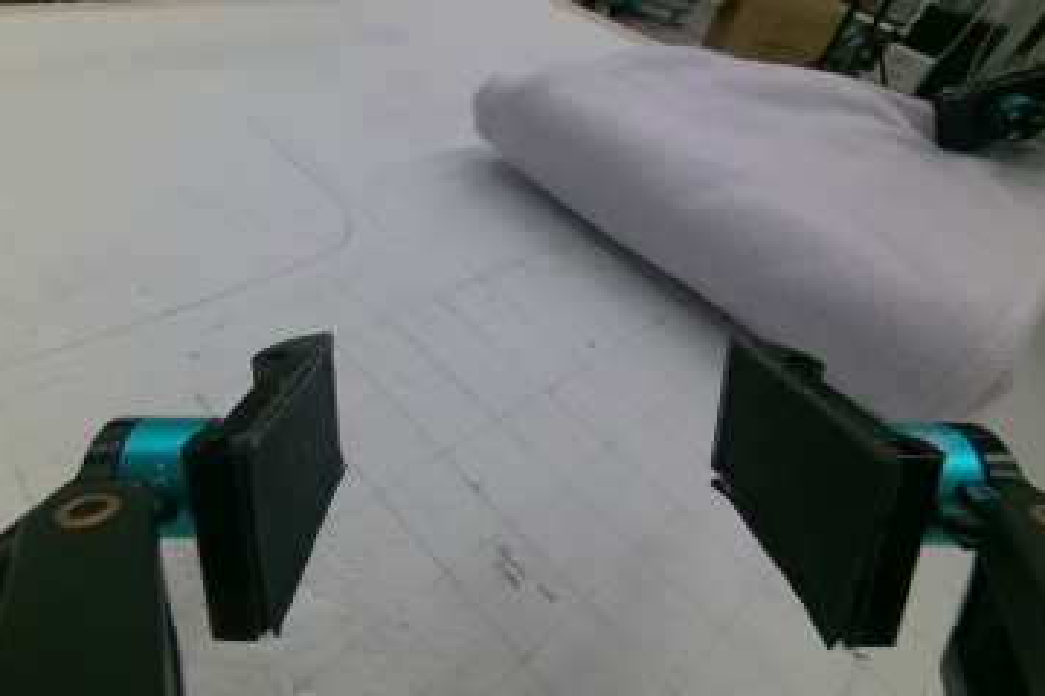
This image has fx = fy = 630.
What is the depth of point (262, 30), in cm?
33.9
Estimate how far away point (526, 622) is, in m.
0.13
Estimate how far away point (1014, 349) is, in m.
0.16
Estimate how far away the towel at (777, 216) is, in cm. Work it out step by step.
Physical span ≈ 20.0 cm
Edges: (474, 115), (1044, 305)
Apparent span = √((1044 - 474)² + (305 - 115)²) = 601 px
Depth = focal length · physical span / apparent span = 630 · 20.0 / 601 = 21.0 cm
